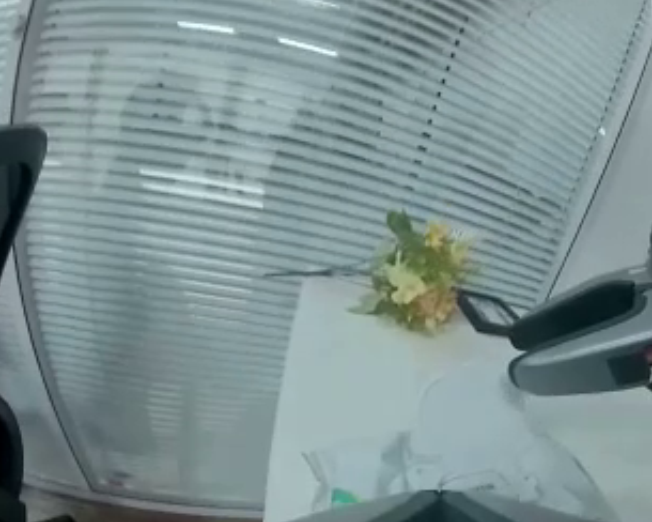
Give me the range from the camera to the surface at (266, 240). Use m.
I'd say 0.62 metres.
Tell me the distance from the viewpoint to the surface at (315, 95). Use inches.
21 inches or so.
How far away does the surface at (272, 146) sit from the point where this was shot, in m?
Around 0.57 metres.
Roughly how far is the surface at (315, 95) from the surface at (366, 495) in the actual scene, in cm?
I get 56 centimetres.
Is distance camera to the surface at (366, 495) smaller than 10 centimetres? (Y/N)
N
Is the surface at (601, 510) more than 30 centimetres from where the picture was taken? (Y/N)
N
